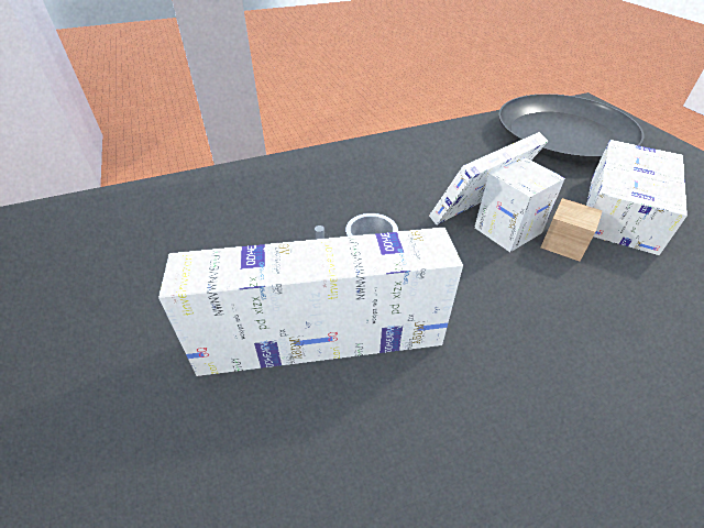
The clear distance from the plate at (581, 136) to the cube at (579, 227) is 14 centimetres.
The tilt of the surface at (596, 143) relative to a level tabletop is 0°.
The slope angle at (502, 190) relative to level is 90°.
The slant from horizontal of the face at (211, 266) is 0°.
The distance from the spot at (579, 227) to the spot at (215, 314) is 38 centimetres.
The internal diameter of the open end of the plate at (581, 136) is 21 centimetres.
